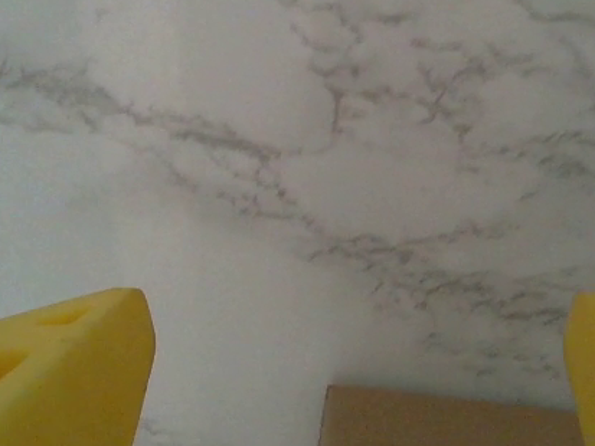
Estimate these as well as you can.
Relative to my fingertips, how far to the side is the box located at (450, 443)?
Something like 2.7 centimeters to the right.
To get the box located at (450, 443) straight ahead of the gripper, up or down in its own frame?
Shift down.
